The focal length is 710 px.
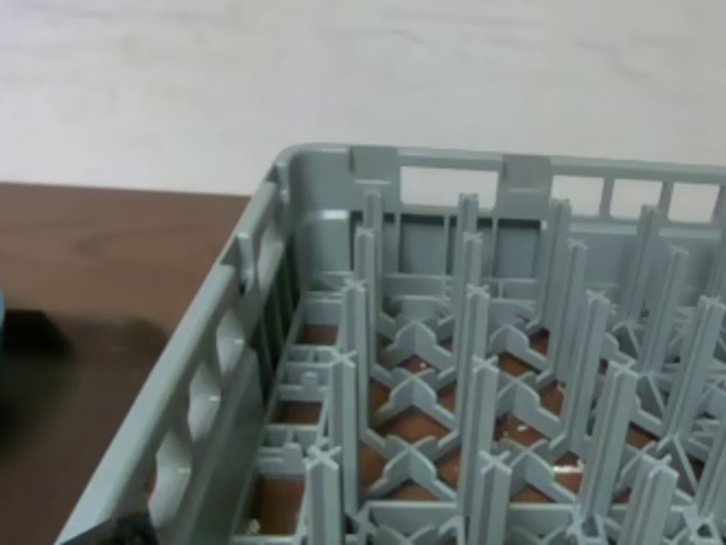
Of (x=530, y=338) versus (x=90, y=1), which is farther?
(x=90, y=1)

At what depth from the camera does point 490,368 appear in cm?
25.4

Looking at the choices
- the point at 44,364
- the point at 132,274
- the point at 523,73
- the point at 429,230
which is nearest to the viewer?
the point at 44,364

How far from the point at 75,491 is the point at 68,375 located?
0.295ft

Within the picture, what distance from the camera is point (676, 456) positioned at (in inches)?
12.47

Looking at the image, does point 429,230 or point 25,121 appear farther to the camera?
point 25,121

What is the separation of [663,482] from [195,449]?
16.1cm

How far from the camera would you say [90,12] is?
57.6 centimetres

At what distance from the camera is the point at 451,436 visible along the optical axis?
330 mm

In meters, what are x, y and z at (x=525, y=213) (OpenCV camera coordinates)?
(0.101, -0.036, 0.428)

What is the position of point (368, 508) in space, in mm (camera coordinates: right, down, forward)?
(3, 98, 293)

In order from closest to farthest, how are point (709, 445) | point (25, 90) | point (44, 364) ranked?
1. point (709, 445)
2. point (44, 364)
3. point (25, 90)

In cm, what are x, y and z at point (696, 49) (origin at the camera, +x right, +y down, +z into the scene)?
(25.6, -17.3, 52.0)

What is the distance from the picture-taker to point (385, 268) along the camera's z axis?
17.73 inches

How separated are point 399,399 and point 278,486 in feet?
0.24

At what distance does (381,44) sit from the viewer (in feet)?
1.82

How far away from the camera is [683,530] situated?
0.904ft

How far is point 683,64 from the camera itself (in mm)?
526

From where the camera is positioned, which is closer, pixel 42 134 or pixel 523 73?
pixel 523 73

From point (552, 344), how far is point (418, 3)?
28.9cm

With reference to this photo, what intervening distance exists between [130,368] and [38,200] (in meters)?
0.27

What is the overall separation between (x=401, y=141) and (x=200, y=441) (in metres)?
0.37

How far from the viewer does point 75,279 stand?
0.50 meters
